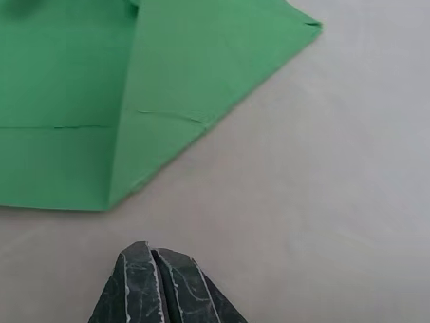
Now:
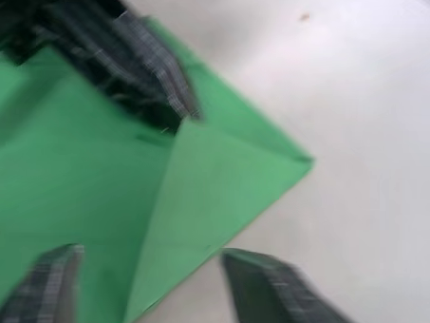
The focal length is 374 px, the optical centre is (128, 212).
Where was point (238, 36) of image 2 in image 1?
out of view
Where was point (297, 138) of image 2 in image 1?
[301, 7]
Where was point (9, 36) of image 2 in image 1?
out of view
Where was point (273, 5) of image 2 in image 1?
out of view
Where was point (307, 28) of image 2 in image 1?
out of view
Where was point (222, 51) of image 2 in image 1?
out of view
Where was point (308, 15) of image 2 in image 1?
out of view
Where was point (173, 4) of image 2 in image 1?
out of view
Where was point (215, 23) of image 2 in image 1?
out of view
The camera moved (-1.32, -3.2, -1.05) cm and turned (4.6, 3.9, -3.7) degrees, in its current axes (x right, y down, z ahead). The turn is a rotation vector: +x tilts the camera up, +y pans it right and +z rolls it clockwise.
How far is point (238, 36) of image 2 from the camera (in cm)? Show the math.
Match in image 1: out of view, so can't triangulate
Depth by eye ≈ 19.9 cm
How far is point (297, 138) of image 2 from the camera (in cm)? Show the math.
Match in image 1: (301, 7)
Lens distortion: small
Corrected for the turn = (301, 7) rotated by (-4.6, -3.9, 3.7) degrees = (276, 59)
Parallax in y = 59 − 138 = -79 px
Pixels from centre = 59 − 212 = -153 px
Depth = (focal length × move down − pixels from centre × move ahead) / parallax = (374 × (-3.2) − (-153) × (-1.05)) / (-79) = (-1196.8 − 160.65) / (-79) = -1357.45 / (-79) = 17.2 cm
